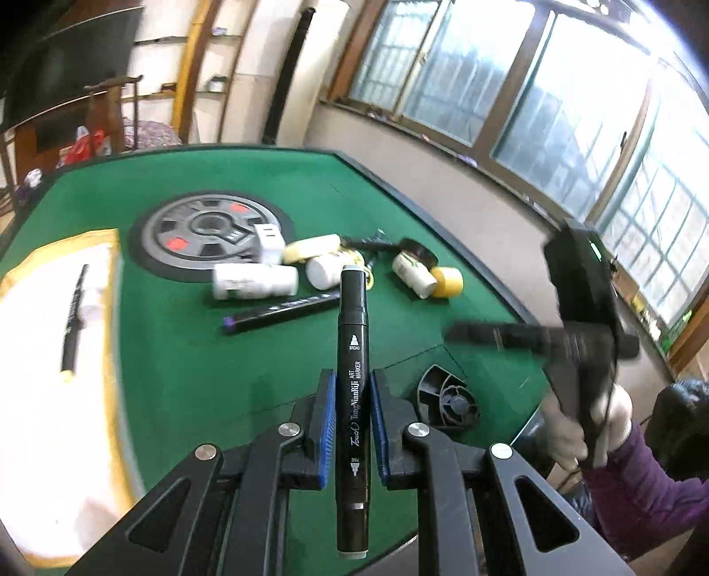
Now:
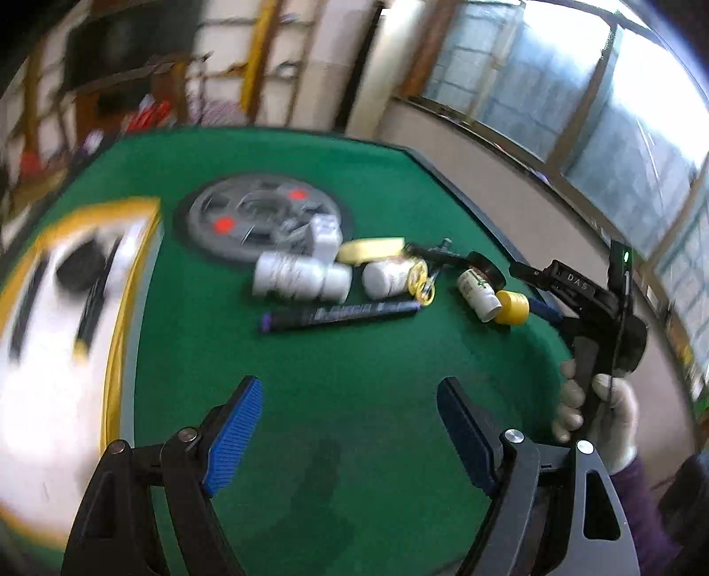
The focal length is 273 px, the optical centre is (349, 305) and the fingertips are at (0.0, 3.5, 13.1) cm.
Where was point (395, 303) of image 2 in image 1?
[338, 291]
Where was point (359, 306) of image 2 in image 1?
[307, 298]
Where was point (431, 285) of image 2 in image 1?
[369, 272]
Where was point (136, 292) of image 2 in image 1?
[112, 315]
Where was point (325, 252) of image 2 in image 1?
[272, 256]
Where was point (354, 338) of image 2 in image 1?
[307, 325]
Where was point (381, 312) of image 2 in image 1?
[327, 300]
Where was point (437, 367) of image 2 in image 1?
[384, 342]
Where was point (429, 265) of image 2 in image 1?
[364, 255]
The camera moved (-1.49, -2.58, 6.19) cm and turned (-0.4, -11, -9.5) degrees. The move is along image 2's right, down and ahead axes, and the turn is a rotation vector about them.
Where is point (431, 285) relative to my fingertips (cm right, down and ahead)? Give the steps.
Same point in image 1: (369, 272)
Lens distortion: too large to triangulate
Depth by eye ≈ 27.1 cm
Right of the camera ≈ 8.4 cm
Down from the camera ≈ -2.1 cm
Offset = (right, down, depth) - fingertips = (8.4, -2.1, 27.1) - (0.0, 3.5, 13.1) = (8.4, -5.6, 14.0) cm
Between the fingers? no
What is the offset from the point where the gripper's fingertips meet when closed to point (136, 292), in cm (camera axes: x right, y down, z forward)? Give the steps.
Same point in image 1: (112, 315)
Lens distortion: too large to triangulate
Depth by eye ≈ 15.8 cm
Right of the camera ≈ -16.0 cm
Down from the camera ≈ -1.0 cm
Offset = (right, down, depth) - fingertips = (-16.0, -1.0, 15.8) - (0.0, 3.5, 13.1) = (-16.0, -4.5, 2.7) cm
Between the fingers? no
